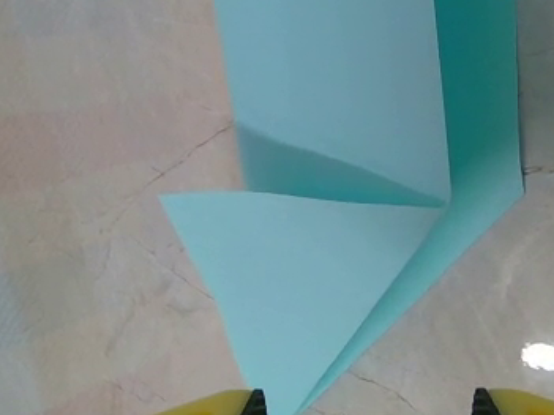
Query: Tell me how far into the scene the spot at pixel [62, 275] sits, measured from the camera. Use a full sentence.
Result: The depth of the spot at pixel [62, 275] is 0.361 metres.
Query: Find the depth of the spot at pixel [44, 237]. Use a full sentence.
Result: The spot at pixel [44, 237] appears at a camera distance of 0.366 metres.
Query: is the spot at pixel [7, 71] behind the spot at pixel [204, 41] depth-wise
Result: yes
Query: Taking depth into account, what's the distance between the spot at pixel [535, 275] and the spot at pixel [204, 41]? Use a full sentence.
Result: Taking depth into account, the spot at pixel [535, 275] and the spot at pixel [204, 41] are 0.121 metres apart.
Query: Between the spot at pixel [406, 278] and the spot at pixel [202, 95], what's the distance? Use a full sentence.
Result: The distance separating the spot at pixel [406, 278] and the spot at pixel [202, 95] is roughly 0.098 metres.
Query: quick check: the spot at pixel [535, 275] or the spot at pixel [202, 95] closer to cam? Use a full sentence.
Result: Of the two, the spot at pixel [535, 275] and the spot at pixel [202, 95], the one nearest the camera is the spot at pixel [535, 275].
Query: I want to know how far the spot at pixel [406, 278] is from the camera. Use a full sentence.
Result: The spot at pixel [406, 278] is at a depth of 0.136 metres.
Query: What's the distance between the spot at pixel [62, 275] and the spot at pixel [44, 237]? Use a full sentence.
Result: The spot at pixel [62, 275] and the spot at pixel [44, 237] sit about 0.024 metres from each other.
